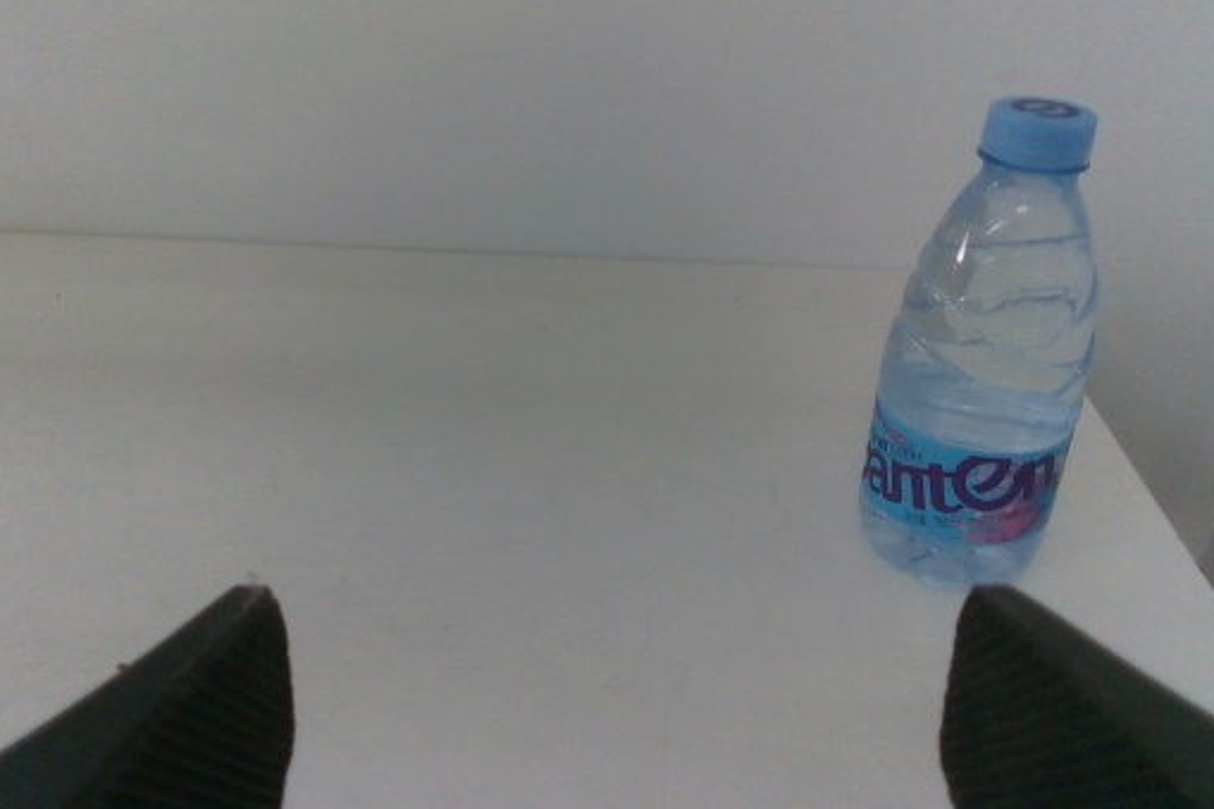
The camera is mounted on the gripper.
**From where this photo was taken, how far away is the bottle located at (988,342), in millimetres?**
345 millimetres.

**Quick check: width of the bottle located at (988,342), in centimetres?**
6.2 centimetres.

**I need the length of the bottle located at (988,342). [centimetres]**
16.5 centimetres.

